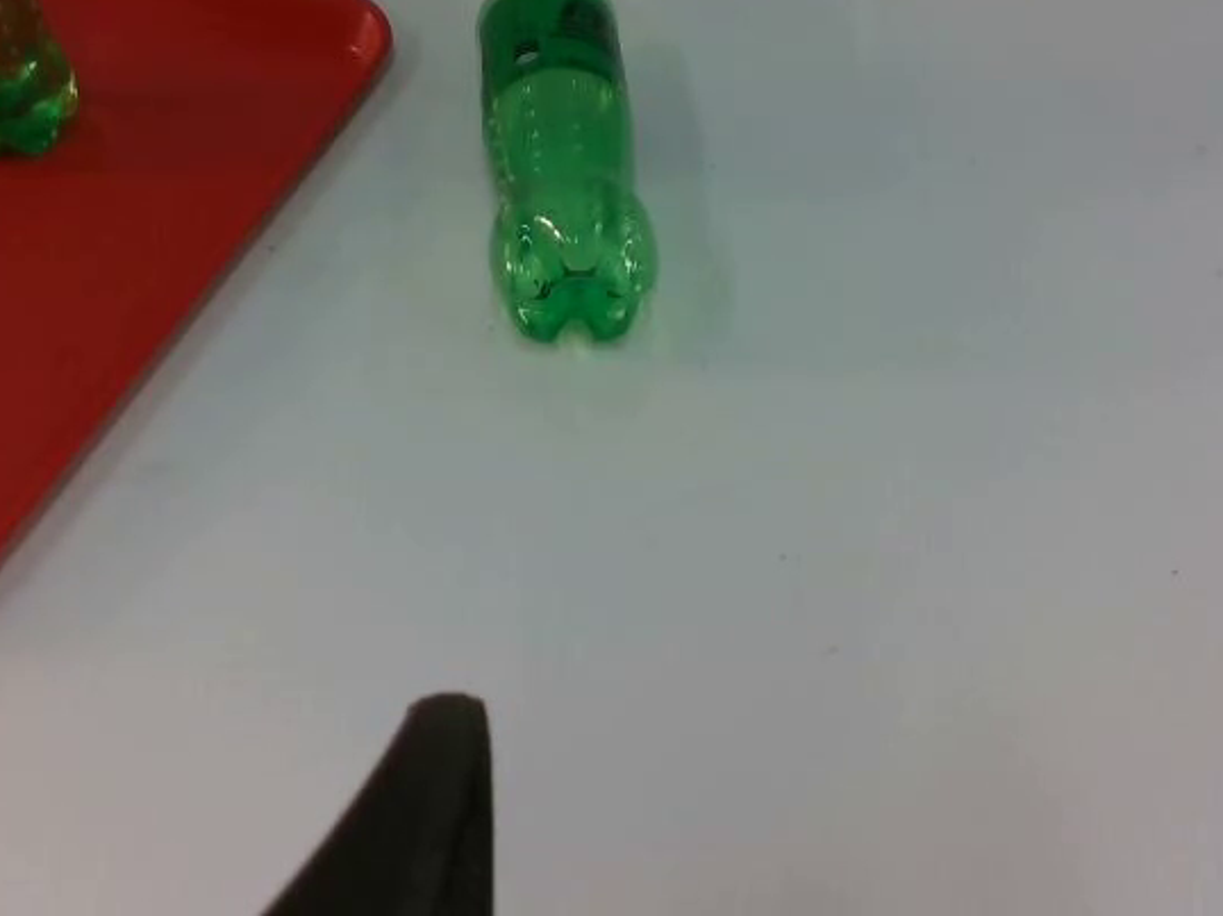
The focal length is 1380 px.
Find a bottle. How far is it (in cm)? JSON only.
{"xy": [576, 257], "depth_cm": 47.8}
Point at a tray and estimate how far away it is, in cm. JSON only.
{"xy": [3, 296], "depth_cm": 54.0}
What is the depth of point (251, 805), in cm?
40.2
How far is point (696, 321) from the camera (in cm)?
51.8
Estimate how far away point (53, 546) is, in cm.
46.5
